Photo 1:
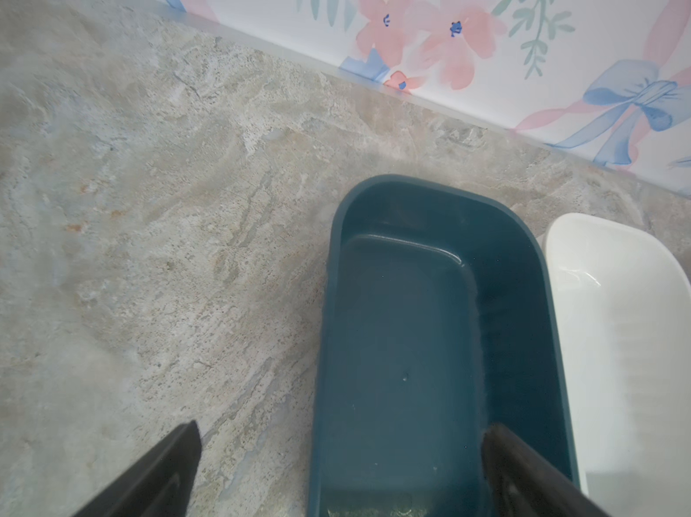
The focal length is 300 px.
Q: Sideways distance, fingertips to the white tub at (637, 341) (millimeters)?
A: Should be 290 millimeters right.
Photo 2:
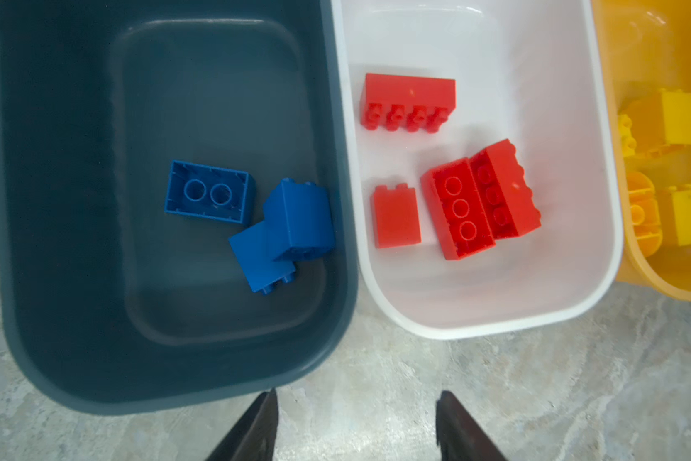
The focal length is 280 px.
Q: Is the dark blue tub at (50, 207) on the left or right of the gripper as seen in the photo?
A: From what I can see, left.
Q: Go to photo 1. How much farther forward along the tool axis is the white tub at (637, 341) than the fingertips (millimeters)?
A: 161 millimeters.
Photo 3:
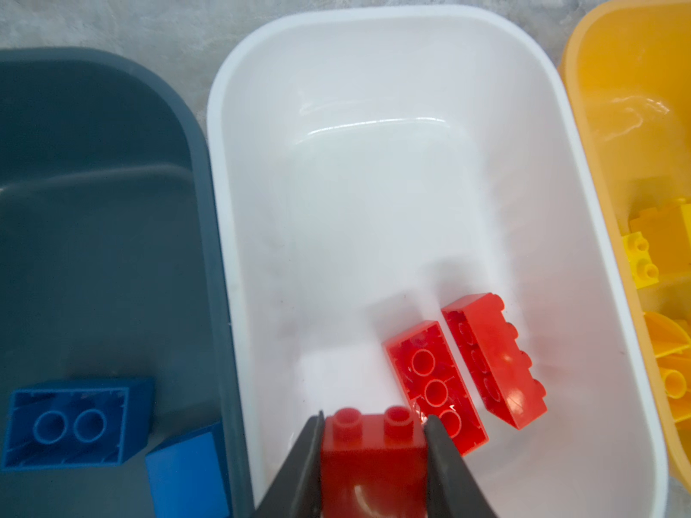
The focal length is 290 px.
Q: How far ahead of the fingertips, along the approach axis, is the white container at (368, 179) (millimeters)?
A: Approx. 128 millimeters.
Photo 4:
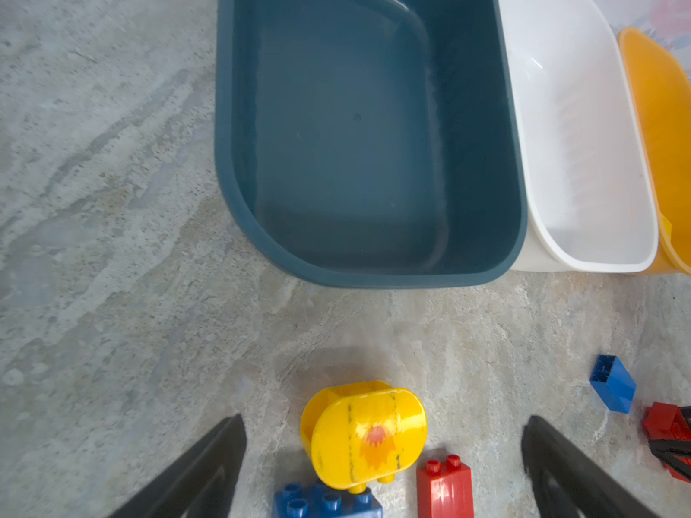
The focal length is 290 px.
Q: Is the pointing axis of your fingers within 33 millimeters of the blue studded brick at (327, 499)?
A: No
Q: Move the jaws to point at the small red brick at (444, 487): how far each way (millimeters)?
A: 38 millimeters right and 104 millimeters down, then it's aligned.
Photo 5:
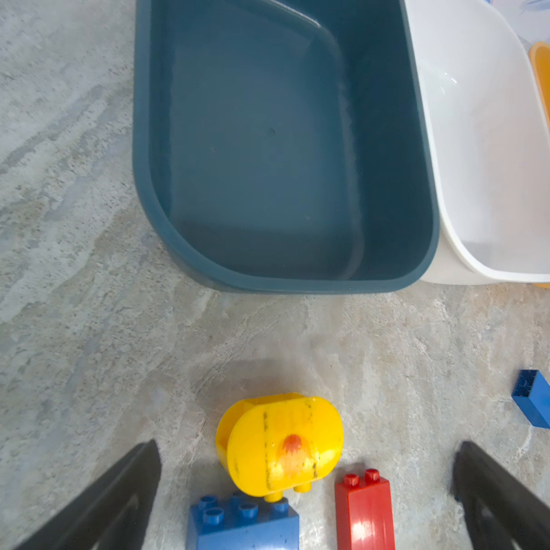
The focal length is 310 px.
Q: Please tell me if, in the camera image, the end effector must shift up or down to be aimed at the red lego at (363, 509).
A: Shift down.
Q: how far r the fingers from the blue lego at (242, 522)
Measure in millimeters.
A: 76 millimeters in a straight line.
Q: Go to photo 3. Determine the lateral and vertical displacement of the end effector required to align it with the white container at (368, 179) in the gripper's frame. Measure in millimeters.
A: Go 1 millimeter left and 50 millimeters up.
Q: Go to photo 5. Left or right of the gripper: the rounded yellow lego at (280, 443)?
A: My answer: left.
